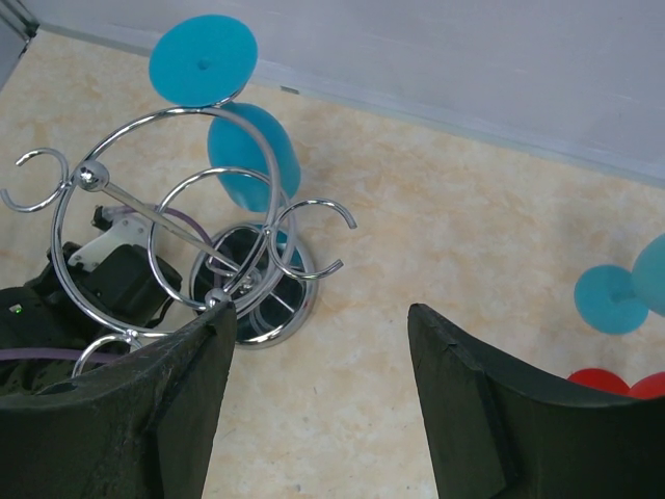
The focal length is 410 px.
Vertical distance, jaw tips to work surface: 308 millimetres.
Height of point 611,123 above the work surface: 47 millimetres.
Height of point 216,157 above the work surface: 151 millimetres.
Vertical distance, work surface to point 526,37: 127 millimetres.
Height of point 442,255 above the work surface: 0 millimetres.
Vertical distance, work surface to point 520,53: 108 millimetres.
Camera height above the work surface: 456 millimetres.
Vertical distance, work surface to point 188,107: 238 millimetres.
